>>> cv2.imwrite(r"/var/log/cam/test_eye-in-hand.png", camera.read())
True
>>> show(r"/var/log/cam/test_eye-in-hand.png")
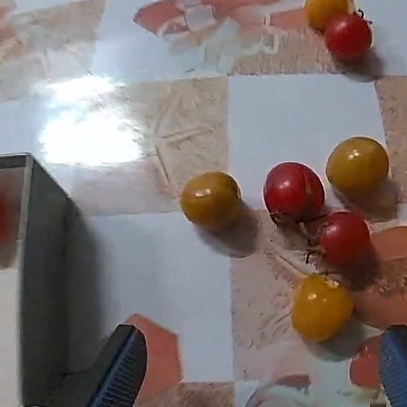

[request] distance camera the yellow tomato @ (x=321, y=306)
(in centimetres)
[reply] Roughly 13.5cm from the viewpoint.
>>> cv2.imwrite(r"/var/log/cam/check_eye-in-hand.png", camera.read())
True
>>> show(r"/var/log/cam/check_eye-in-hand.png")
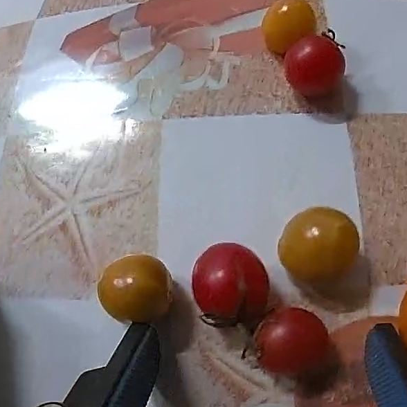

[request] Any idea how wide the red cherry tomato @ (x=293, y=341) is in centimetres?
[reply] Just about 2.0cm.
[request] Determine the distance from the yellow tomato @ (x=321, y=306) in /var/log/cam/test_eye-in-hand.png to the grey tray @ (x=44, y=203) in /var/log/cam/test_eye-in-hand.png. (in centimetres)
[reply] Roughly 10.3cm in a straight line.
